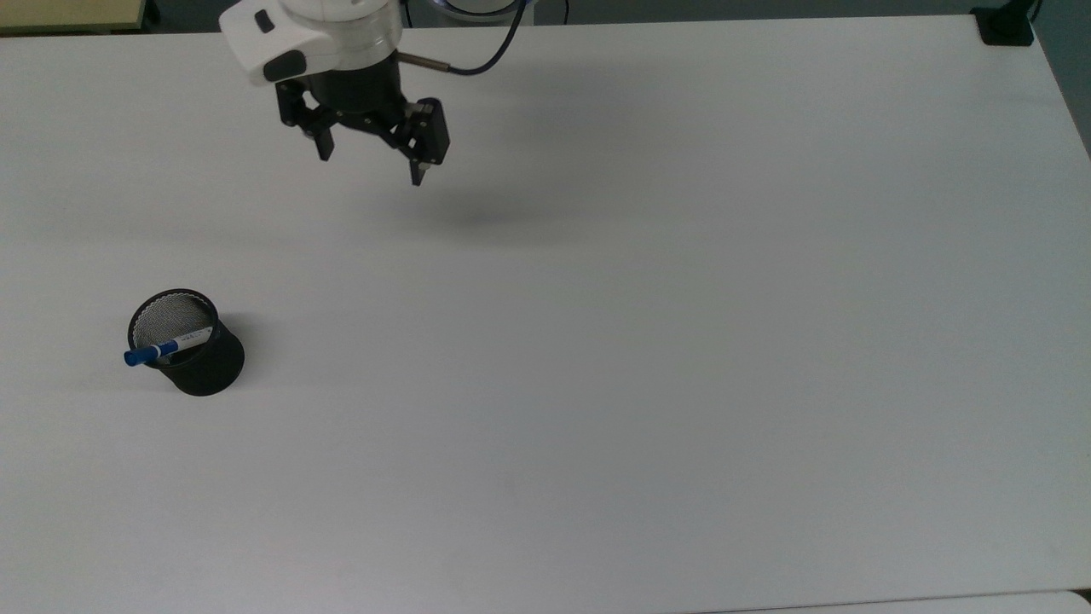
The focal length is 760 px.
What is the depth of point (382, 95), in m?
0.619
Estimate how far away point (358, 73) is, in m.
0.586
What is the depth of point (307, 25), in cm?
53.7
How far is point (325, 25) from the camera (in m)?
0.534
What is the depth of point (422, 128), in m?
0.654
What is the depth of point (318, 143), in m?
0.715
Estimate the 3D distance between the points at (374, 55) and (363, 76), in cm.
2.5
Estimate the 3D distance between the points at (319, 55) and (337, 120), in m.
0.114
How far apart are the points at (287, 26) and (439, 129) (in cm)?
16.6
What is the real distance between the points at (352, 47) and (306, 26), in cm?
3.4
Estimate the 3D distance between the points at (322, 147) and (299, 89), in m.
0.069
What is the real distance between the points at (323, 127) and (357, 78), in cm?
10.6
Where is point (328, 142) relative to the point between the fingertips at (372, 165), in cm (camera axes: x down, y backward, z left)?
-2.0, 1.0, 4.0
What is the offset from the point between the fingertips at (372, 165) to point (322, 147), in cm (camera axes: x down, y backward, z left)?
-1.3, 2.2, 4.2
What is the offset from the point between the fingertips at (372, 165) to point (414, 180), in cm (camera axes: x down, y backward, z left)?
1.7, 1.5, -4.4
